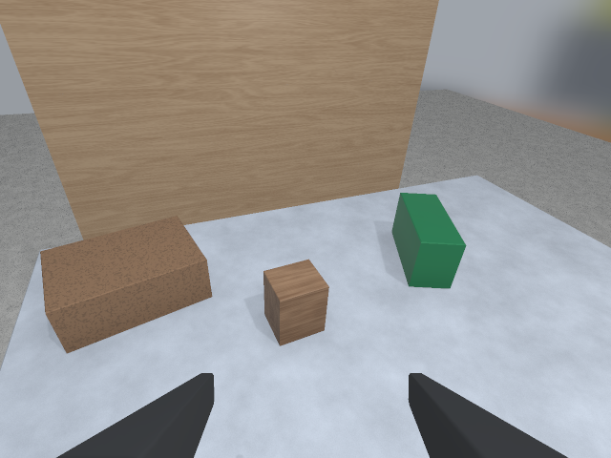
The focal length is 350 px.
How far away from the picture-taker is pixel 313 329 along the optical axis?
387mm

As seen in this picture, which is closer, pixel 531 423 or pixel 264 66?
pixel 531 423

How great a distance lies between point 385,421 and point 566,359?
0.224 meters

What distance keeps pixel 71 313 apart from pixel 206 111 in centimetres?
51.3

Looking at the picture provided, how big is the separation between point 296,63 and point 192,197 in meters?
0.383

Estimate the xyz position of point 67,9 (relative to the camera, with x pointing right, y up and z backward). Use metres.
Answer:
(-0.385, 0.356, -0.565)

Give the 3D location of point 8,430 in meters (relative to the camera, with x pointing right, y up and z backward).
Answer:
(-0.251, -0.171, -0.295)

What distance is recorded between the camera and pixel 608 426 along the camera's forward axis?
12.62 inches

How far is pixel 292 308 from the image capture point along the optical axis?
35.3 centimetres

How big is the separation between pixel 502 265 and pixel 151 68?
27.23 inches

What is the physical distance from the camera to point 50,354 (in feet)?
1.172

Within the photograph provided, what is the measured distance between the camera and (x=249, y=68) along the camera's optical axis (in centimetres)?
71.9

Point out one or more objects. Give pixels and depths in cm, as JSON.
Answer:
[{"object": "block", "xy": [295, 301], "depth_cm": 34.8}, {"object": "box", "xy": [121, 281], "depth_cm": 36.4}]

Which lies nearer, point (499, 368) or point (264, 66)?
point (499, 368)

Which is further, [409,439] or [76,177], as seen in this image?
[76,177]

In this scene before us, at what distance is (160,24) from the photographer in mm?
623

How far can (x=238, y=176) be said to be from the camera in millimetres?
840

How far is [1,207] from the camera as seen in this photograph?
2243mm
